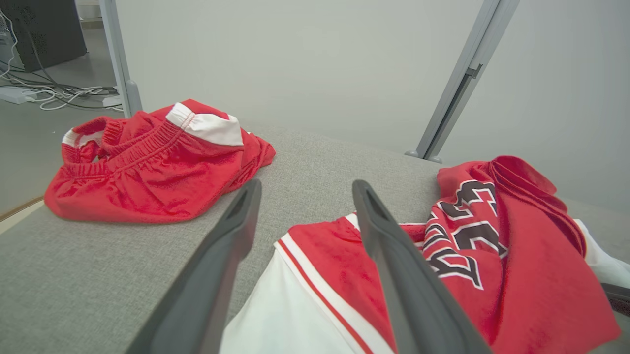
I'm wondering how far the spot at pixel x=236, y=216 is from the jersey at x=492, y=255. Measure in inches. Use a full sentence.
A straight line from the jersey at x=492, y=255 to the spot at pixel x=236, y=216 would be 8.3in long.
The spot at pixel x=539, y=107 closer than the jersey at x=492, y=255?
No.
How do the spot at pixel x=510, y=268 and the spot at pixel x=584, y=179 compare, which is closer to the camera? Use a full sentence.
Comparing how far the spot at pixel x=510, y=268 and the spot at pixel x=584, y=179 are from the camera, the nearer is the spot at pixel x=510, y=268.
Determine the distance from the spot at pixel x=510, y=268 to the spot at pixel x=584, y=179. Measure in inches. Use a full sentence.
The vector from the spot at pixel x=510, y=268 to the spot at pixel x=584, y=179 has a length of 30.0in.
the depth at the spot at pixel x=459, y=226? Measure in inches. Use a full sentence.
From the lens, the spot at pixel x=459, y=226 is about 8.6in away.
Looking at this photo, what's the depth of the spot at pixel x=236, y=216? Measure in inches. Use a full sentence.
Seen from the camera, the spot at pixel x=236, y=216 lies at a depth of 3.3in.
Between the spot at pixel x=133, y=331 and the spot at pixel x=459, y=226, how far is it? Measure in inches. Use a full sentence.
The real-world distance between the spot at pixel x=459, y=226 and the spot at pixel x=133, y=331 is approximately 10.4in.
